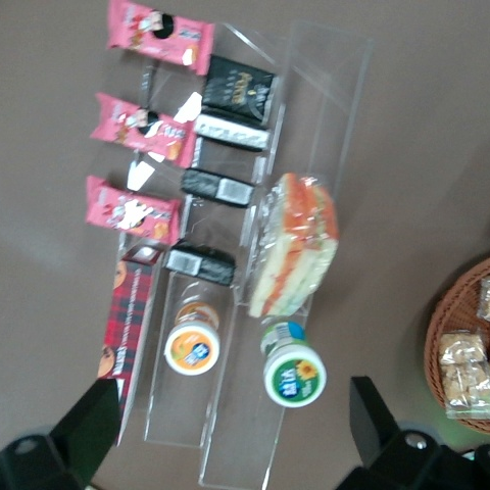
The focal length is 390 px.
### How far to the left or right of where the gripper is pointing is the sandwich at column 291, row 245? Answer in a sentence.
Seen from the wrist camera, the sandwich at column 291, row 245 is offset from the fingertips by 31 millimeters right.

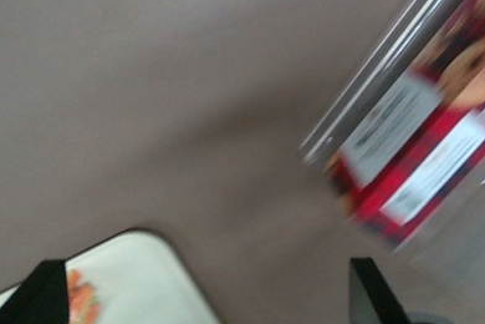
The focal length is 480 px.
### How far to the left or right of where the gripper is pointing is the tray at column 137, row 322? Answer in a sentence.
Seen from the wrist camera, the tray at column 137, row 322 is offset from the fingertips by 87 millimeters left.

